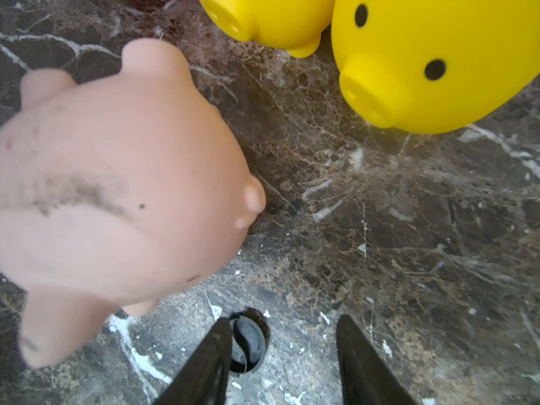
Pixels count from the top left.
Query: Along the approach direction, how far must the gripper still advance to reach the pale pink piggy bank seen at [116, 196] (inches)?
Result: About 0.2 inches.
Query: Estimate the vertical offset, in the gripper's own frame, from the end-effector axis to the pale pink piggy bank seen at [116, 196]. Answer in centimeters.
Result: Up: 5.5 centimeters.
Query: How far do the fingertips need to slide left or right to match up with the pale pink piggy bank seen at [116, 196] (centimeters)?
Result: Left: 5.6 centimeters.
